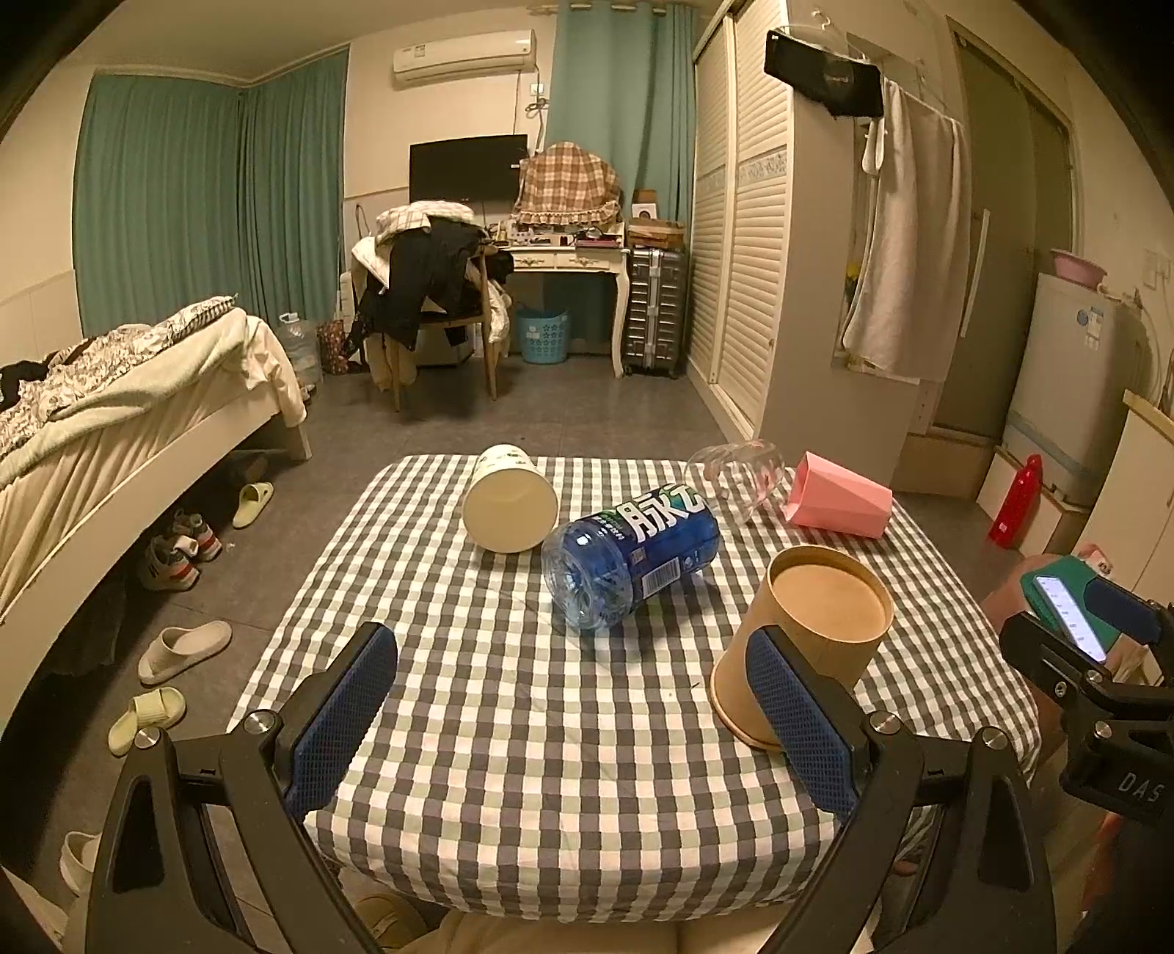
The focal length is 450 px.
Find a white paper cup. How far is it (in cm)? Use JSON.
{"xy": [509, 500], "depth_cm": 33.2}
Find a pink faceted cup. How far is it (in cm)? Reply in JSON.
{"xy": [837, 500], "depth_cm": 35.6}
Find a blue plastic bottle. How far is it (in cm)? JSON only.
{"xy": [630, 553], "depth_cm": 26.0}
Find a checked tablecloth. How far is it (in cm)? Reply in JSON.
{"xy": [551, 720], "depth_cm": 22.7}
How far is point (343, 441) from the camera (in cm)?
171.1
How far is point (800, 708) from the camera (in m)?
0.077
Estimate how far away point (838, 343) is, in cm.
115.4
